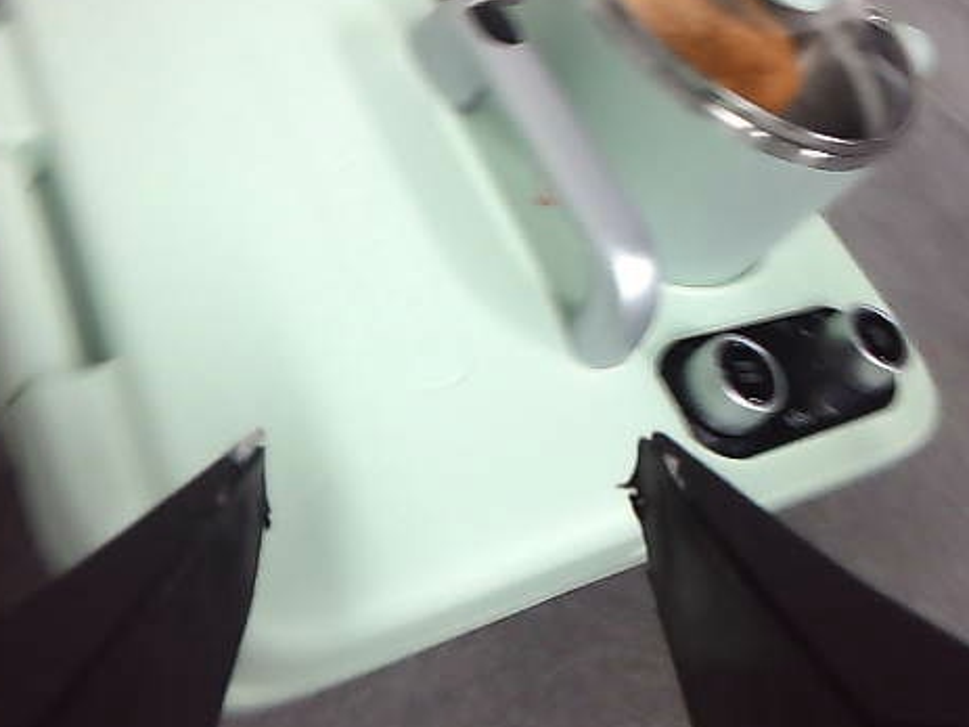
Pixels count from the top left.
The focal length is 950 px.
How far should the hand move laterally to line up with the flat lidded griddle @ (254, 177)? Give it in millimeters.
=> 64 millimeters left.
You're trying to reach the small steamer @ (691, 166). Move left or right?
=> Right.
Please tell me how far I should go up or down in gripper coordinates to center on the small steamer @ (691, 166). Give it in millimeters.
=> 24 millimeters down.
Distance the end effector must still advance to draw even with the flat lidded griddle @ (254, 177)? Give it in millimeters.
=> 181 millimeters.
